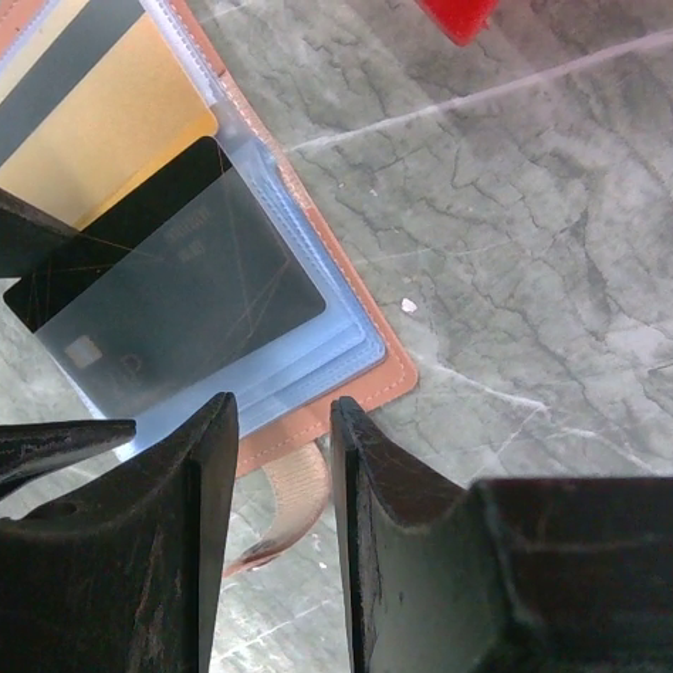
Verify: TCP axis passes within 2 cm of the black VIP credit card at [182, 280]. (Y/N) N
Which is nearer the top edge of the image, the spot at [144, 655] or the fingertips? the fingertips
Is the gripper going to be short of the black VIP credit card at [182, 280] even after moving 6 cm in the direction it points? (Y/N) N
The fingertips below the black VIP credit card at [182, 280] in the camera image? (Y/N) Y
